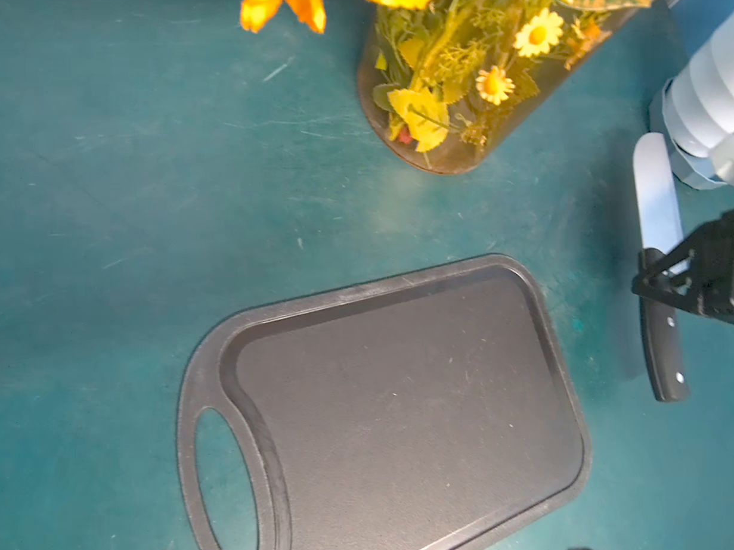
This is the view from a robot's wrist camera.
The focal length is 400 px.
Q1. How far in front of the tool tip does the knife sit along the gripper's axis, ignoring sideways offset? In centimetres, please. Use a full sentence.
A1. The knife lies ahead of the gripper tips, along the gripper axis, by 31.4 centimeters.

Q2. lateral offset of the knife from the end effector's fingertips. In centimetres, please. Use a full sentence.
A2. Lining my fingers up with the knife takes a sideways move of 27.6 centimeters to the right.

